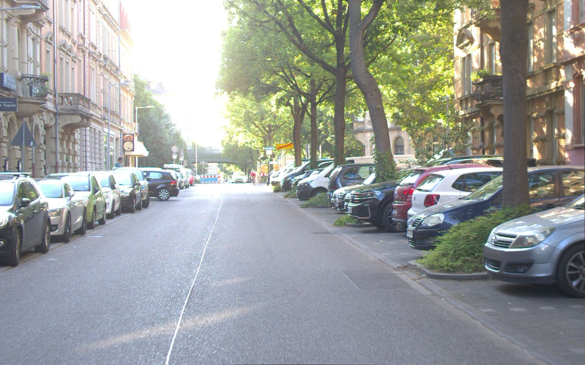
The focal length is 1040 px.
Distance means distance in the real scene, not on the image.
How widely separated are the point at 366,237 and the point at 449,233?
658 cm

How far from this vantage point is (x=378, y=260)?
1749cm

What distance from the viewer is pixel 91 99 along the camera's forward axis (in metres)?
53.9

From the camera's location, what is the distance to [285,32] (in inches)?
1590

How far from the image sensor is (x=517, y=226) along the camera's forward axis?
41.8ft

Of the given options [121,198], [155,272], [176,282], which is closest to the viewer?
[176,282]

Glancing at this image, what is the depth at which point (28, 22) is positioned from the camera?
43.2 meters

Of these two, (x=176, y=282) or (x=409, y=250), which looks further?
(x=409, y=250)

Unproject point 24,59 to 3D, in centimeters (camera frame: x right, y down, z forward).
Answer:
(-1085, -483, 4260)

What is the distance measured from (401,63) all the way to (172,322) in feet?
130

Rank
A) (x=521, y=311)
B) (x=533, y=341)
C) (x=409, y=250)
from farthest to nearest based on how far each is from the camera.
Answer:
(x=409, y=250) > (x=521, y=311) > (x=533, y=341)

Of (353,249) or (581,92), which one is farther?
(581,92)

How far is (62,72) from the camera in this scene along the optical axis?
170 ft

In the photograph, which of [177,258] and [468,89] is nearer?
[177,258]

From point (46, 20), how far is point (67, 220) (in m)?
24.3

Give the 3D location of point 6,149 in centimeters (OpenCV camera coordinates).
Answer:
(-1104, -115, 4062)

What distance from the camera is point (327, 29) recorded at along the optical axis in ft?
140

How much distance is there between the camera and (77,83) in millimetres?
55821

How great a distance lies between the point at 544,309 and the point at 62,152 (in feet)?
142

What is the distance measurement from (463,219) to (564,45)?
21415 millimetres

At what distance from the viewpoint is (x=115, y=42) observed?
74032 mm

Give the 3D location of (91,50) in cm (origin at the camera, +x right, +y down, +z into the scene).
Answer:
(-1166, -748, 6104)

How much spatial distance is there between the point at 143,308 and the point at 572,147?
25691 millimetres
